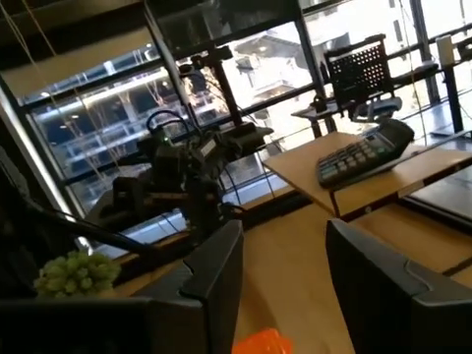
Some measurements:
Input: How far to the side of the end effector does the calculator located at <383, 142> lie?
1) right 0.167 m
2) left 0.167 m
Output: 1
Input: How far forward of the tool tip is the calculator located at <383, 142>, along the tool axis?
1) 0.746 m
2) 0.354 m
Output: 2
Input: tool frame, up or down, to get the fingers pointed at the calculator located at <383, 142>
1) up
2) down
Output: 2
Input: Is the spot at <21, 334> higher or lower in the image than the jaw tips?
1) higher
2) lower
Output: 2
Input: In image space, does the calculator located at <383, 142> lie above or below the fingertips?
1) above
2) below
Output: 1
